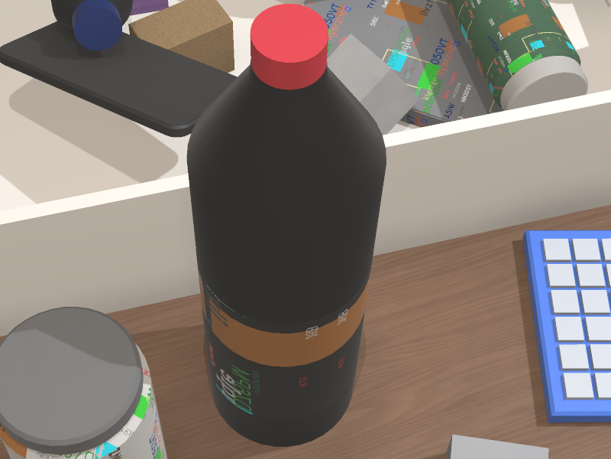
From where the picture was taken, the bottle at (285, 232) is about 480 millimeters away.
The camera is separated from the phone at (121, 77) by 719 millimeters.
In this image, the depth of the jar at (76, 390) is roughly 538 millimeters.
The point at (36, 45) lies at roughly 749 millimeters from the camera.
The distance from the camera to the point at (215, 405) is 689 millimeters.
The photo places the point at (37, 97) at a depth of 809 millimeters.
Relative to the camera, the point at (545, 245) sits at a depth of 738 millimeters.
Looking through the camera, the point at (218, 76) is about 727 millimeters away.
